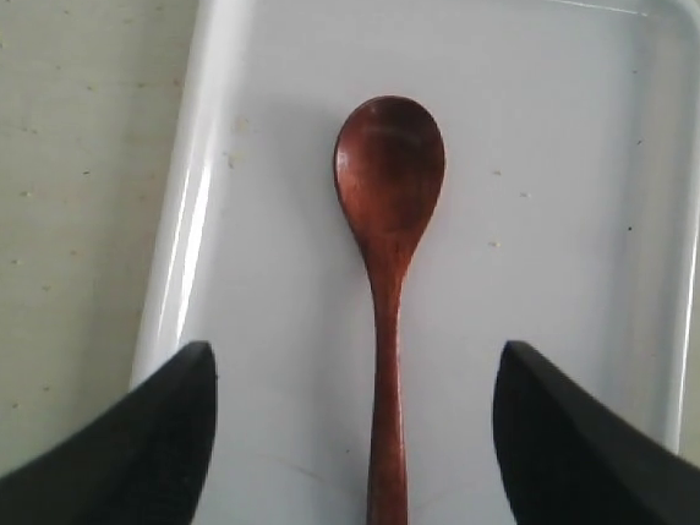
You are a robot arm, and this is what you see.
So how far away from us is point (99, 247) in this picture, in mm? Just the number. 238
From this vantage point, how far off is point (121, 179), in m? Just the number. 0.240
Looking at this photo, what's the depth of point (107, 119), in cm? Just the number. 24.3
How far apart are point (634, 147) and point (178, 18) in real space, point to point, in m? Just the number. 0.192
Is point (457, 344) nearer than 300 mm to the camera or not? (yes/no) yes
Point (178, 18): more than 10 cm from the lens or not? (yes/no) yes
